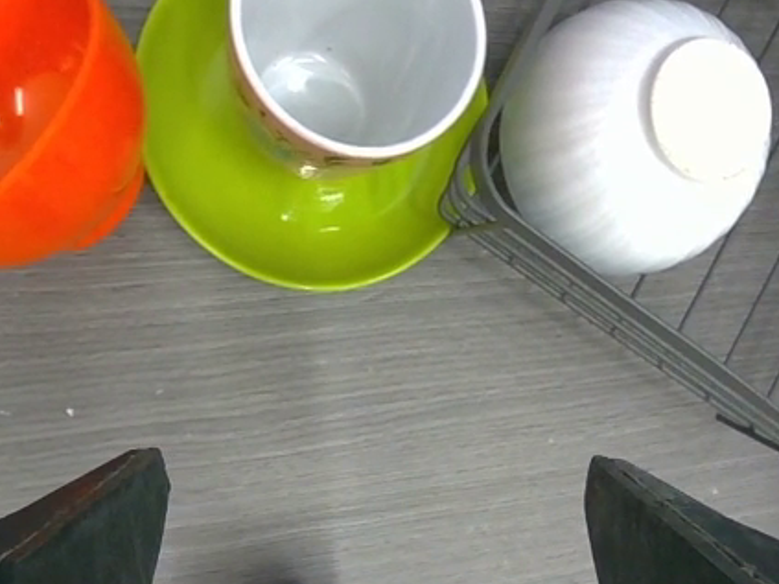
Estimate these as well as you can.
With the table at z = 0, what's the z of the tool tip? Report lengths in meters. To bring its tips level with the table, the hand must descend 0.206 m.
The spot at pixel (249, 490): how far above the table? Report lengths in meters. Relative to the table, the height of the spot at pixel (249, 490) is 0.000 m.
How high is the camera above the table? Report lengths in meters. The camera is 0.350 m above the table.
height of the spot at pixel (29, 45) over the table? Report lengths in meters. Measured up from the table, the spot at pixel (29, 45) is at 0.030 m.
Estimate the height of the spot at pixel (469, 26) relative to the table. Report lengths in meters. Measured up from the table, the spot at pixel (469, 26) is at 0.102 m.
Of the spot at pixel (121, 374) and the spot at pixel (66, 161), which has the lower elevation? The one that's lower is the spot at pixel (121, 374).
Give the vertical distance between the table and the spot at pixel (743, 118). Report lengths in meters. Measured up from the table, the spot at pixel (743, 118) is at 0.092 m.
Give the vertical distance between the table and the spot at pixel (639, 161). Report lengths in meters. Relative to the table, the height of the spot at pixel (639, 161) is 0.081 m.
